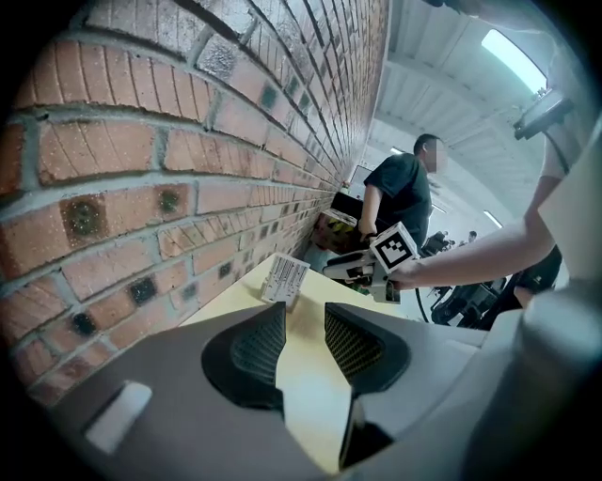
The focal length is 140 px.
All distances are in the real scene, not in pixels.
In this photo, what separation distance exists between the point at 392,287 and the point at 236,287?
1.293 ft

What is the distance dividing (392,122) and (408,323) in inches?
139.58

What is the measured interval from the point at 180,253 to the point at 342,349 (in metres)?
0.241

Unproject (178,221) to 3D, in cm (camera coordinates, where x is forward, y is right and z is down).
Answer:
(15.6, -16.9, -2.1)

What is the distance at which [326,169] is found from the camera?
2.528 feet

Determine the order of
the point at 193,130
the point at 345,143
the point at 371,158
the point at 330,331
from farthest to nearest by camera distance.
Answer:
the point at 371,158, the point at 345,143, the point at 193,130, the point at 330,331

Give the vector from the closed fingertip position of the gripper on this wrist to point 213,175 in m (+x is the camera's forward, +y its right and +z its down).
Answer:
(0.067, -0.138, -0.143)

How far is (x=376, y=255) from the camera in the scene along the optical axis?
0.241 meters

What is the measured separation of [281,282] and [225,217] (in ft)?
0.686

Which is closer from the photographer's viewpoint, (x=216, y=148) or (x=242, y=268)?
(x=216, y=148)

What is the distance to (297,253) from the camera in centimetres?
112.8

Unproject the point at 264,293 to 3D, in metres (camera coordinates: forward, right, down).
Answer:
(0.355, -0.100, 0.152)

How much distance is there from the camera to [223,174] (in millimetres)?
194

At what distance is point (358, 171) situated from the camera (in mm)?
2738

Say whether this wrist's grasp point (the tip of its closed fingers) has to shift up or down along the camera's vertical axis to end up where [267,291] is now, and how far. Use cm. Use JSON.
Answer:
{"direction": "down", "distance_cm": 9.3}

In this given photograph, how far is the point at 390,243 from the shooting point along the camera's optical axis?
0.230 meters

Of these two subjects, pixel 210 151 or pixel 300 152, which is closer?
pixel 210 151

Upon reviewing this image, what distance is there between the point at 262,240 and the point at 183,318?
11.82 inches

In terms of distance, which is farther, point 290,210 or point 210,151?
point 290,210

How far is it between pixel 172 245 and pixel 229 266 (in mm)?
179

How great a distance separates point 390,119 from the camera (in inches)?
81.72

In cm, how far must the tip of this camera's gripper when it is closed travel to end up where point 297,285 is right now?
25.7

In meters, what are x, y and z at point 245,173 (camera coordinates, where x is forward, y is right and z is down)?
(0.239, -0.104, -0.117)

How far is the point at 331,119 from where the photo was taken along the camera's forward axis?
1.521 feet

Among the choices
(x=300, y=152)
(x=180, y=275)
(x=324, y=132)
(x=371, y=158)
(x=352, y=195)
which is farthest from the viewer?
(x=371, y=158)

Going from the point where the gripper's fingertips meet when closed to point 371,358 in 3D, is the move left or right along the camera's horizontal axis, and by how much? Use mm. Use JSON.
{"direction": "right", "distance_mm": 26}

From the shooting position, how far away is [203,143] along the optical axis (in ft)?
0.451
